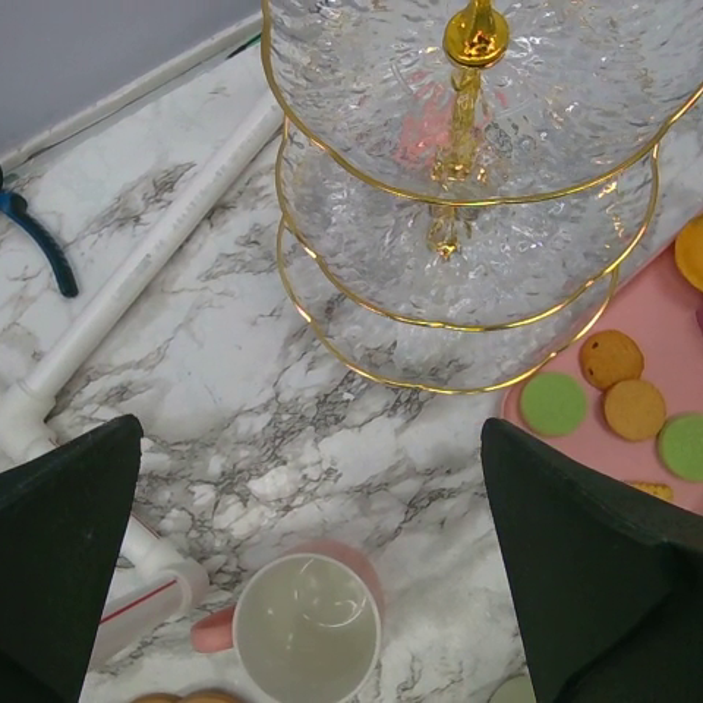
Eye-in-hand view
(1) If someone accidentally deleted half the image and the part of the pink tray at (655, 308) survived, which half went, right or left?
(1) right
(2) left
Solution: (2)
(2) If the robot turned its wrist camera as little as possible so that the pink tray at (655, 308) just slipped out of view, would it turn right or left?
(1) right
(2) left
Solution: (2)
